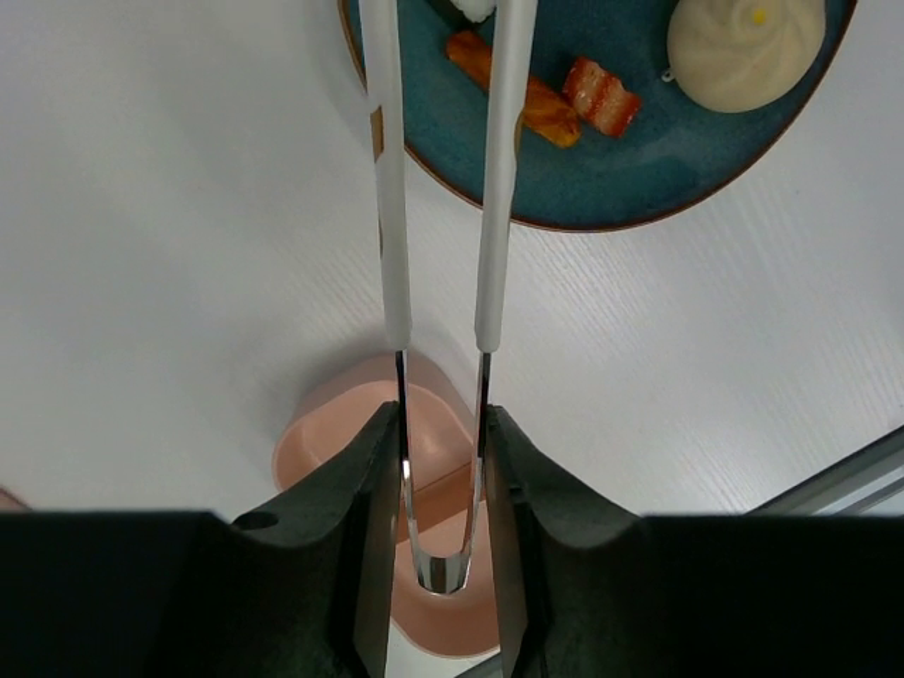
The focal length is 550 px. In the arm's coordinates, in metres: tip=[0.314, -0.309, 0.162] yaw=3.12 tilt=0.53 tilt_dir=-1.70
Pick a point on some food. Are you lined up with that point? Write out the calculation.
Food: at (739, 52)
Going straight down, the gripper lands at: (432, 285)
Error right in the picture ~ 0.119 m
Error up in the picture ~ 0.106 m
Picture right, in the arm's axes = (cos(yaw), sin(yaw)) = (cos(3.12), sin(3.12)) = (-1.000, 0.022)
Picture up, in the arm's axes = (-sin(yaw), cos(yaw)) = (-0.022, -1.000)
Move = error right * picture right + error up * picture up = 0.119 * (-1.000, 0.022) + 0.106 * (-0.022, -1.000) = (-0.121, -0.103) m
New position = tip + move = (0.314, -0.309) + (-0.121, -0.103) = (0.193, -0.412) m
Distance to move = sqrt((-0.121)**2 + (-0.103)**2) = 0.159 m
Lined up (within 0.02 m)? 0.159 >= 0.02, so no
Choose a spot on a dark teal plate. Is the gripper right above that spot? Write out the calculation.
Dark teal plate: at (680, 151)
Going straight down, the gripper lands at: (432, 285)
Error right in the picture ~ 0.114 m
Error up in the picture ~ 0.068 m
Picture right, in the arm's axes = (cos(yaw), sin(yaw)) = (cos(3.12), sin(3.12)) = (-1.000, 0.022)
Picture up, in the arm's axes = (-sin(yaw), cos(yaw)) = (-0.022, -1.000)
Move = error right * picture right + error up * picture up = 0.114 * (-1.000, 0.022) + 0.068 * (-0.022, -1.000) = (-0.115, -0.065) m
New position = tip + move = (0.314, -0.309) + (-0.115, -0.065) = (0.199, -0.374) m
Distance to move = sqrt((-0.115)**2 + (-0.065)**2) = 0.132 m
Lined up (within 0.02 m)? 0.132 >= 0.02, so no
